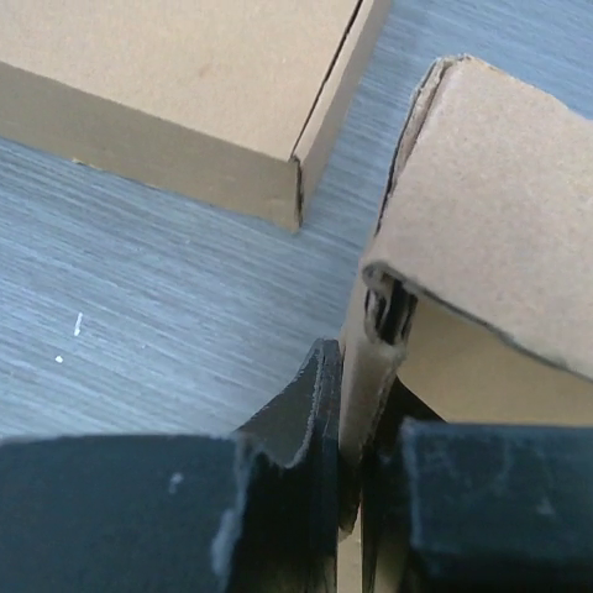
1. gap between jaw tips and the box @ x=214, y=101? (in cm) Just the number.
12.2
